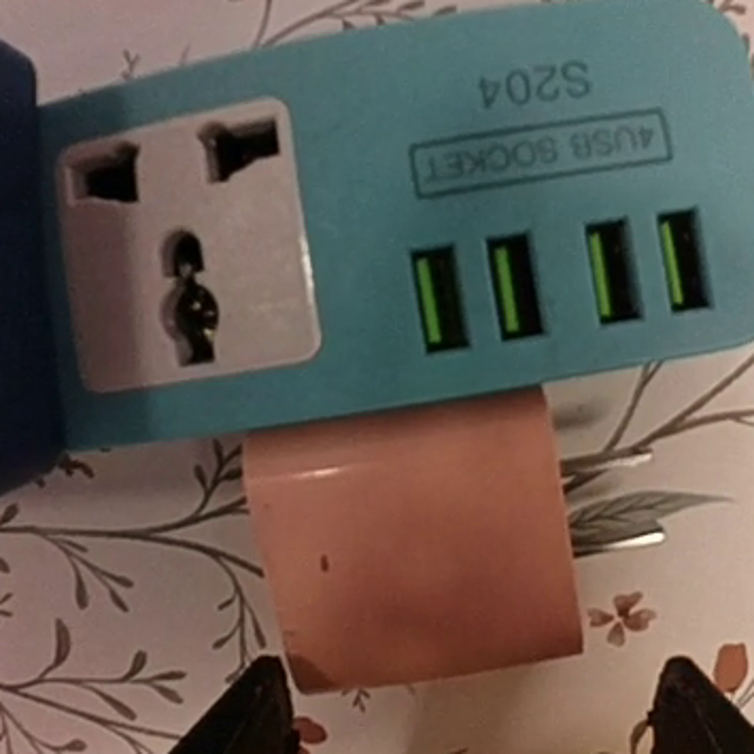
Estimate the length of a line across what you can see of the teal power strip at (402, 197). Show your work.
True span ≈ 4.7 cm
Edges: (377, 29), (434, 399)
Span in pixels = √((434 - 377)² + (399 - 29)²) = 374 px
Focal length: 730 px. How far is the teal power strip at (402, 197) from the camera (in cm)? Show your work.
Distance from the camera = focal length × true span / span in pixels = 730 × 4.7 / 374 = 9.2 cm
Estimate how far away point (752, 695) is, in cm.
12.1
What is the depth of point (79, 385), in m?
0.086
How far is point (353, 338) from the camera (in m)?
0.088
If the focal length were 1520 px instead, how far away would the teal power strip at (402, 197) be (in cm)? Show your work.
Distance from the camera = focal length × true span / span in pixels = 1520 × 4.7 / 374 = 19.1 cm
